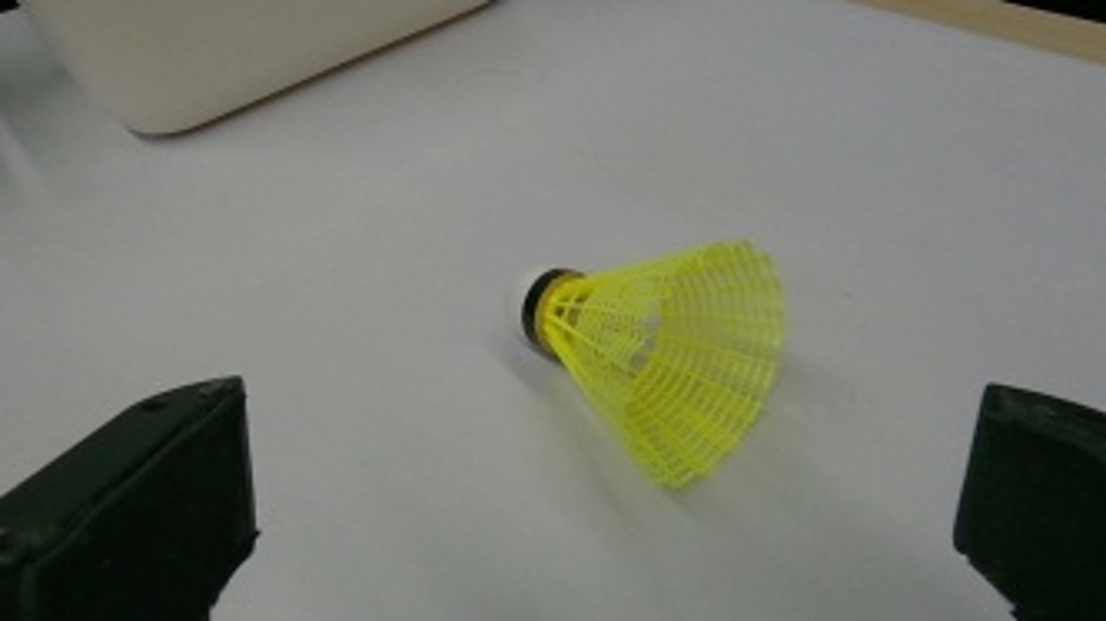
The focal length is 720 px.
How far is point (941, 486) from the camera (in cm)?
18.1
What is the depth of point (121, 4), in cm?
30.7
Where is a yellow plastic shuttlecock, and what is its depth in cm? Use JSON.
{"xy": [662, 330], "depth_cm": 22.3}
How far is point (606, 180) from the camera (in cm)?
29.4
